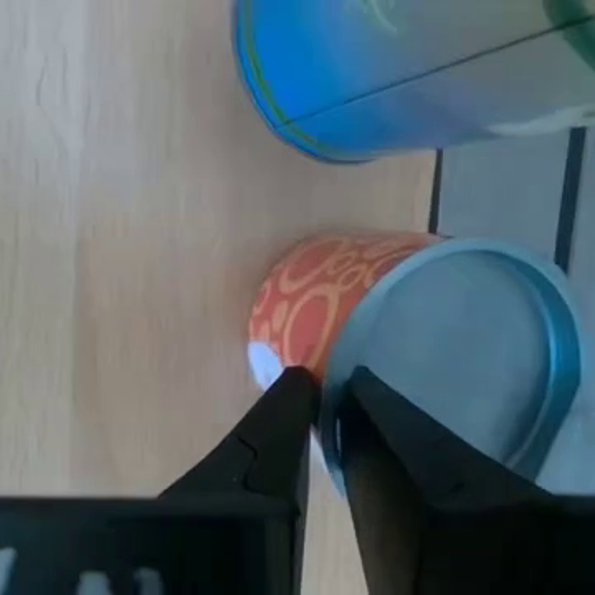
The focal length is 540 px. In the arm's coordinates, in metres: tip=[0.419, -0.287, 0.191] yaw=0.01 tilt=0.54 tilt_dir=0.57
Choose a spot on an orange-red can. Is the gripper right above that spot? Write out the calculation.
Orange-red can: at (306, 306)
Going straight down, the gripper lands at: (228, 353)
Error right in the picture ≈ 0.004 m
Error up in the picture ≈ 0.016 m
Picture right, in the arm's axes = (cos(yaw), sin(yaw)) = (cos(0.01), sin(0.01)) = (1.000, 0.010)
Picture up, in the arm's axes = (-sin(yaw), cos(yaw)) = (-0.010, 1.000)
Move = error right * picture right + error up * picture up = 0.004 * (1.000, 0.010) + 0.016 * (-0.010, 1.000) = (0.004, 0.016) m
Target = tip + move = (0.419, -0.287) + (0.004, 0.016) = (0.423, -0.271) m
Distance to move = sqrt(0.004^2 + 0.016^2) = 0.016 m
Lined up (within 0.02 m)? 0.016 < 0.02, so yes
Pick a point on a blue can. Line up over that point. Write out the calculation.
Blue can: at (430, 75)
Going straight down, the gripper lands at: (228, 353)
Error right in the picture ≈ 0.010 m
Error up in the picture ≈ 0.059 m
Picture right, in the arm's axes = (cos(yaw), sin(yaw)) = (cos(0.01), sin(0.01)) = (1.000, 0.010)
Picture up, in the arm's axes = (-sin(yaw), cos(yaw)) = (-0.010, 1.000)
Move = error right * picture right + error up * picture up = 0.010 * (1.000, 0.010) + 0.059 * (-0.010, 1.000) = (0.009, 0.059) m
Target = tip + move = (0.419, -0.287) + (0.009, 0.059) = (0.428, -0.228) m
Distance to move = sqrt(0.009^2 + 0.059^2) = 0.060 m
Lined up already (within 0.02 m)? 0.060 >= 0.02, so no
